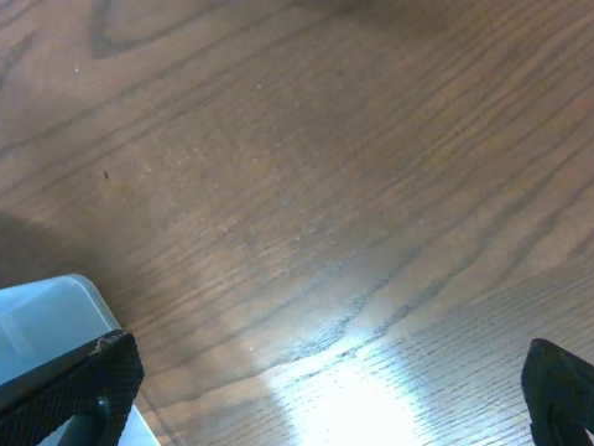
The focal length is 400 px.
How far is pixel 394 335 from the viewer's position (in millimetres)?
255

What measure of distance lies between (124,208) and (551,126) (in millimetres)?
274

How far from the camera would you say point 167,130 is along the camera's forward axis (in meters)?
0.27

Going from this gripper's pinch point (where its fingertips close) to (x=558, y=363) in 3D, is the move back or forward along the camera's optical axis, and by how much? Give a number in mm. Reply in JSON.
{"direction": "back", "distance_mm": 18}

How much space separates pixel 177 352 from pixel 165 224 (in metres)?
0.09

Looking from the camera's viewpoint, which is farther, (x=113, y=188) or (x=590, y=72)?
(x=113, y=188)

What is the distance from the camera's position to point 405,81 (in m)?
0.23

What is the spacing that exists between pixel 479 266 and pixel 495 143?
0.247ft

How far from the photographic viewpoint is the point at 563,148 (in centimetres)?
22.2

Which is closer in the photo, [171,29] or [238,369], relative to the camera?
[171,29]

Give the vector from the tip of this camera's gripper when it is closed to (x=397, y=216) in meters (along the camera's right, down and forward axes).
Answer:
(0.056, -0.039, 0.150)

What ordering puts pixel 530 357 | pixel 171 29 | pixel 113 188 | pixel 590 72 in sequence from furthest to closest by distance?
1. pixel 113 188
2. pixel 171 29
3. pixel 590 72
4. pixel 530 357

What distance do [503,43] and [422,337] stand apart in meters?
0.18

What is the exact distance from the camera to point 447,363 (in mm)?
251

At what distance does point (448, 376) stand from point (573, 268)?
0.10 metres

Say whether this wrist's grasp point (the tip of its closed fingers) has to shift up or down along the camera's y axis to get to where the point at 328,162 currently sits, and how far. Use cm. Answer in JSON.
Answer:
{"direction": "up", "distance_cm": 7.2}

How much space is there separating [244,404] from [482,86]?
25.7 centimetres

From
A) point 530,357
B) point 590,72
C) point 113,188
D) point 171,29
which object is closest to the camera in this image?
point 530,357

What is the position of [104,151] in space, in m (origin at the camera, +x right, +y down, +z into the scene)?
(-0.128, -0.047, 0.276)

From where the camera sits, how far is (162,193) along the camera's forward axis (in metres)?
0.27

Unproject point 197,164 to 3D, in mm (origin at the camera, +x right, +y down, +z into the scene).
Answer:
(-64, -38, 265)

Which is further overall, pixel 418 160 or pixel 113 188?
pixel 113 188

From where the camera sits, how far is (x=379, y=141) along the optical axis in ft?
0.79

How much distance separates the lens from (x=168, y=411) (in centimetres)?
29.4

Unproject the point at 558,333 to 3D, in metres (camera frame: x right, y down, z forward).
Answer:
(0.161, 0.068, 0.235)

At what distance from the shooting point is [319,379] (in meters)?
0.27

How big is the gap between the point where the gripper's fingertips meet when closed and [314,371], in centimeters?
18.5
